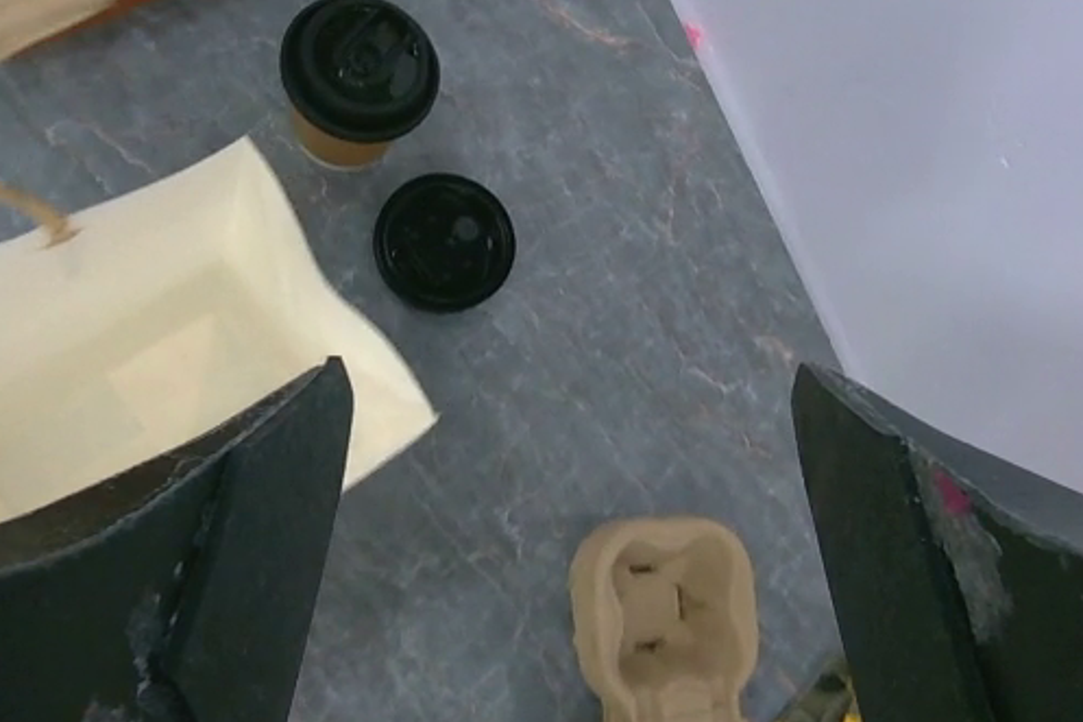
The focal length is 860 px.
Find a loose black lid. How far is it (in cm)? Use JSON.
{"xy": [445, 243], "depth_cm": 56.0}
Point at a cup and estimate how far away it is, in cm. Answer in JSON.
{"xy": [358, 73], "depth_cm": 47.1}
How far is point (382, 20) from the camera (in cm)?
48.0
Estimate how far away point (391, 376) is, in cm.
27.5
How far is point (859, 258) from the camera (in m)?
0.65
